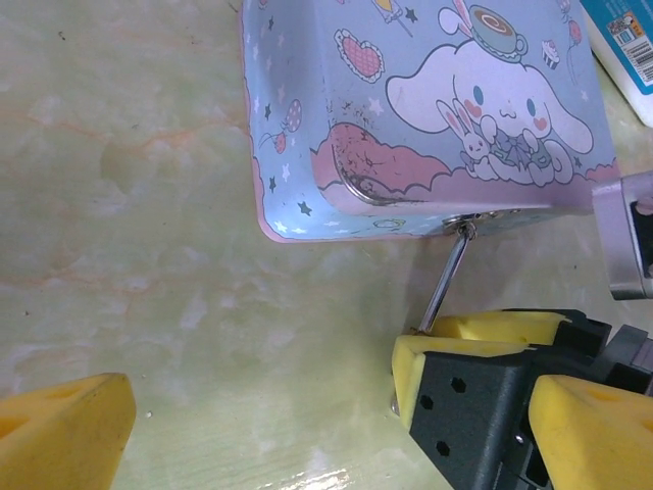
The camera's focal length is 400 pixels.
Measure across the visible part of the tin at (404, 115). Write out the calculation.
Actual size ≈ 18.3 cm
Edges: (248, 122), (603, 108)
Size in pixels = √((603 − 248)² + (122 − 108)²) = 355 px
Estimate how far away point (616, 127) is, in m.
0.39
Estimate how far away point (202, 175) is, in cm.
17.3
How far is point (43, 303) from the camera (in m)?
0.14
